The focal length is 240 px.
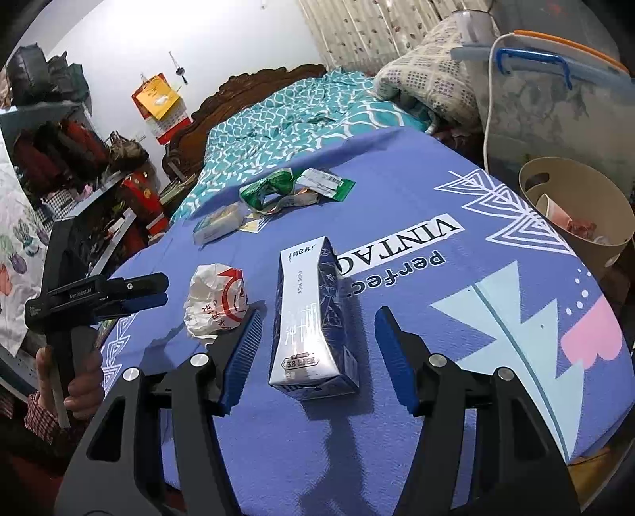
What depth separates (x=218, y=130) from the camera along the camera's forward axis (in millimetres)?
1783

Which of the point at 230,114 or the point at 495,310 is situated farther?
the point at 230,114

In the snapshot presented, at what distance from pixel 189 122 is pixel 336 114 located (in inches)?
64.08

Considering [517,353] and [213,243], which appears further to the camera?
[213,243]

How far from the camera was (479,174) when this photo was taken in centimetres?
26.5

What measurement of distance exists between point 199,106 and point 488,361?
247.8 centimetres

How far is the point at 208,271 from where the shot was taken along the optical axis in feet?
0.699

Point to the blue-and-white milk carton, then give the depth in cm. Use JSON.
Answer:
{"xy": [314, 318], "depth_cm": 14.7}

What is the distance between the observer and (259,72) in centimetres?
174.3

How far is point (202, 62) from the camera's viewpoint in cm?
152.4

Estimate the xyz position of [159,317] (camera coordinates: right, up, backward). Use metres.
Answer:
(-0.243, -0.096, -0.312)

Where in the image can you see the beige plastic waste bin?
[576,210]

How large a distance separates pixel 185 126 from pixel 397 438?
248.1 centimetres

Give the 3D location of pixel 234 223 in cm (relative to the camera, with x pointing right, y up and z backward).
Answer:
(-14.9, 5.7, -42.4)

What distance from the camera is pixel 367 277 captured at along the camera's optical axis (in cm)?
22.0

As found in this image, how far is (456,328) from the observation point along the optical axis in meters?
0.148

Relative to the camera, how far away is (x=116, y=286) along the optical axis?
0.505ft

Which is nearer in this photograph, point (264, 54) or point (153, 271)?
point (153, 271)

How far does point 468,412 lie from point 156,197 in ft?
7.727
